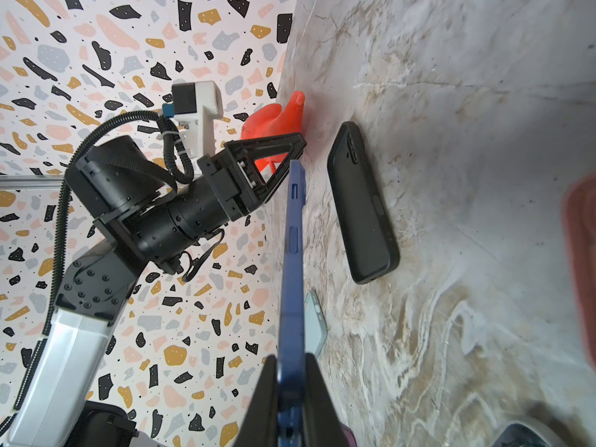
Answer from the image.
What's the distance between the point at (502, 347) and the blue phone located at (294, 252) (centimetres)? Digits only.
12.5

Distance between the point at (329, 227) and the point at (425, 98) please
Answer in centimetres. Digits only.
19.4

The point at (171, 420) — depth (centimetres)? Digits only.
70.5

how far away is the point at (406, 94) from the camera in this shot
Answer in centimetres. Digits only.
19.6

